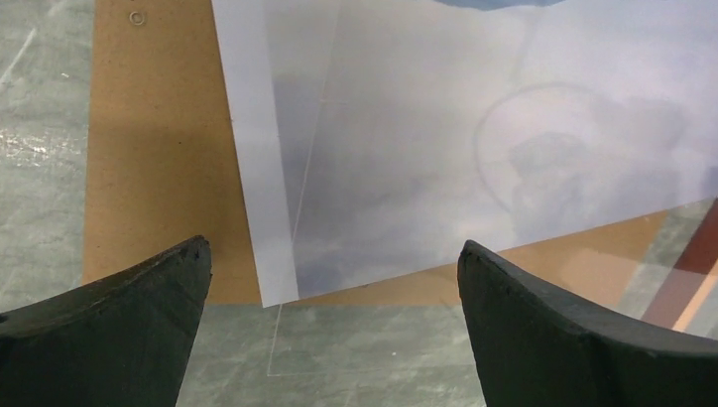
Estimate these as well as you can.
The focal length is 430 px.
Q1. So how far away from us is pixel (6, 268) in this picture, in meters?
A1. 0.155 meters

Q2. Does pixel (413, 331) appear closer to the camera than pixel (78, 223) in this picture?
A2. no

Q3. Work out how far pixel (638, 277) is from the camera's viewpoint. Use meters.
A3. 0.288 meters

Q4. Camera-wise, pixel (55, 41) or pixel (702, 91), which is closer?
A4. pixel (55, 41)

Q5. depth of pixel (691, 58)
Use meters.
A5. 0.215 meters

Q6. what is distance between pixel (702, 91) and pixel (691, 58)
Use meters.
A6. 0.025 meters

